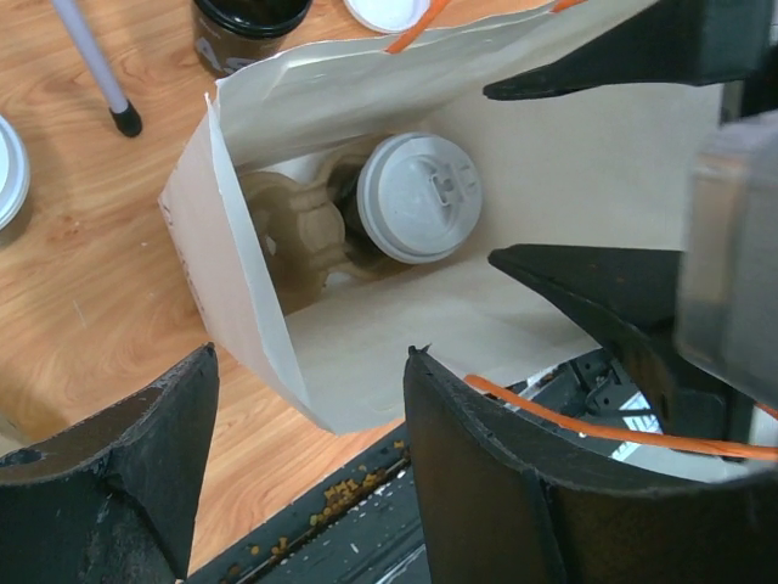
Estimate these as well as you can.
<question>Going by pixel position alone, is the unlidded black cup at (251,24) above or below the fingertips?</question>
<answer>Above</answer>
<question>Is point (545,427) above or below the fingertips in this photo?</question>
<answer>Below</answer>
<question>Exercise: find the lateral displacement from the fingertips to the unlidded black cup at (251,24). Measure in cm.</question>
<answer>Left 4.2 cm</answer>
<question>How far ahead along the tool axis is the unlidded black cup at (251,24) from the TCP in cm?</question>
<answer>Approximately 27.3 cm</answer>
